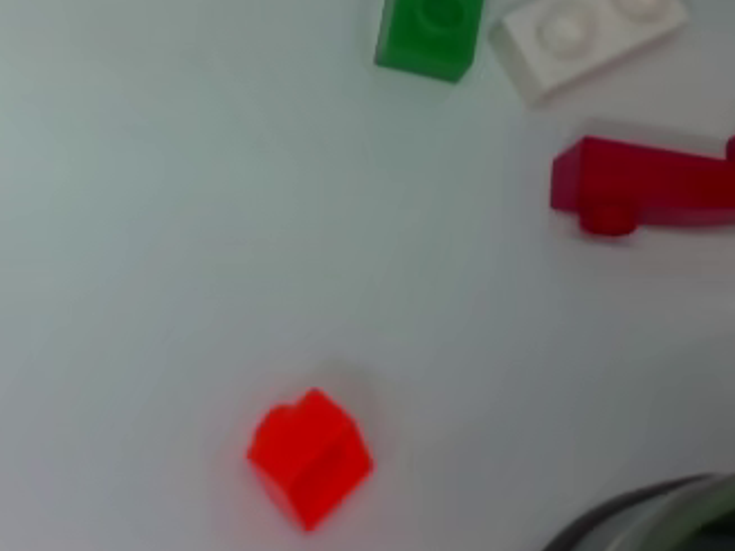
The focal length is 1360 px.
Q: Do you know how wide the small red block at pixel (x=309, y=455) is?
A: 1.9 centimetres
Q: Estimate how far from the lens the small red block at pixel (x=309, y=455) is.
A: 21.8 centimetres
